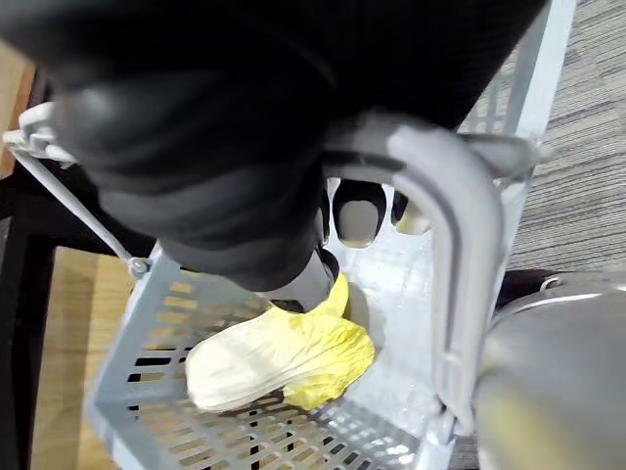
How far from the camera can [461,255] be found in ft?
0.210

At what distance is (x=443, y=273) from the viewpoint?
6.9 cm

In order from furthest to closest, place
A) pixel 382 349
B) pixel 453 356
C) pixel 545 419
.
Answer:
1. pixel 382 349
2. pixel 545 419
3. pixel 453 356

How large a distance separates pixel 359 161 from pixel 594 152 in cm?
90.2

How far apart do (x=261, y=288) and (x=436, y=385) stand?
0.067m

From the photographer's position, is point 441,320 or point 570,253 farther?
point 570,253

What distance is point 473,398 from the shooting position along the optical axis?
0.101m

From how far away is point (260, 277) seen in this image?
7.9cm

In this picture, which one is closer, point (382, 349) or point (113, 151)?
point (113, 151)

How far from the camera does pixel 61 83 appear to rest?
0.041m

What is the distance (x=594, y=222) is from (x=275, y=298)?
0.845 metres

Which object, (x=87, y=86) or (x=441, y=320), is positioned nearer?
(x=87, y=86)

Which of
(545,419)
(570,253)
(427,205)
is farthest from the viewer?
(570,253)

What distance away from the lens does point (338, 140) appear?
6.1cm

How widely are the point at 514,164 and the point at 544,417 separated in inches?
6.73

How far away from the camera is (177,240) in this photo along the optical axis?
0.062m

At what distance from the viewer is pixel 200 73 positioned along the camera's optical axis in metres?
0.041

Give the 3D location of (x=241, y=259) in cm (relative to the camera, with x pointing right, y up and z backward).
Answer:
(-1.5, -0.3, -7.0)

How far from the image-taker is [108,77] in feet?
0.130

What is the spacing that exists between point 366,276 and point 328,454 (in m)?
0.191

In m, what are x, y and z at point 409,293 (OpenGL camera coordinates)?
(0.118, -0.053, -0.335)

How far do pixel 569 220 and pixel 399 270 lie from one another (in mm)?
595

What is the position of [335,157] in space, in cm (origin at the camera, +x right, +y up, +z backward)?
(0.6, 1.9, -6.3)
